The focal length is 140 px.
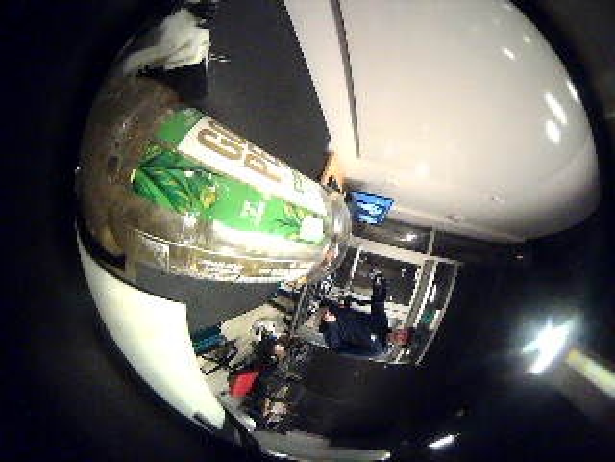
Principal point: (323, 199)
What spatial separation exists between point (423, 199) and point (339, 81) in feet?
3.823

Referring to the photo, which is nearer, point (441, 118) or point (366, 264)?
point (441, 118)

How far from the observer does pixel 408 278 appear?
3153 millimetres

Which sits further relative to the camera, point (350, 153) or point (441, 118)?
point (350, 153)

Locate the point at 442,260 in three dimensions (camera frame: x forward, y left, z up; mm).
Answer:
(1981, -1868, -1070)

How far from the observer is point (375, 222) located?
192.4 centimetres

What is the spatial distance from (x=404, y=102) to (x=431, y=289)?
3276 mm

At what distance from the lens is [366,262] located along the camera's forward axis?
2.921 metres

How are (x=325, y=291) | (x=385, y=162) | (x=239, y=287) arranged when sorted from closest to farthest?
(x=239, y=287)
(x=385, y=162)
(x=325, y=291)

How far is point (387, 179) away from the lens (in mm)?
1151

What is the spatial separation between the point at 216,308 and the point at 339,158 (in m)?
1.106

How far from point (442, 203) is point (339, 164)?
989 millimetres

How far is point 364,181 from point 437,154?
0.714 meters

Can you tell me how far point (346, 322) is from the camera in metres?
1.121

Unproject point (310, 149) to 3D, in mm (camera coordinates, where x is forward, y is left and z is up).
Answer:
(674, 100, 226)

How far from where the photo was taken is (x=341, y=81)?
528 mm

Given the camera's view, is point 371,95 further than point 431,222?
No

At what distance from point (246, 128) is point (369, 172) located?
972 mm

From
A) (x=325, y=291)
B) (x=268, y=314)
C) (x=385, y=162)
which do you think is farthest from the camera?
(x=268, y=314)

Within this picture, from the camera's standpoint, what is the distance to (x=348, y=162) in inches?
44.40

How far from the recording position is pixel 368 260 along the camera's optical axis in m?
2.931

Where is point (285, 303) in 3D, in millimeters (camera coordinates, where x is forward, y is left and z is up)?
(1439, 538, -1232)

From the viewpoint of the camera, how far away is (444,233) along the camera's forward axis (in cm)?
188.6
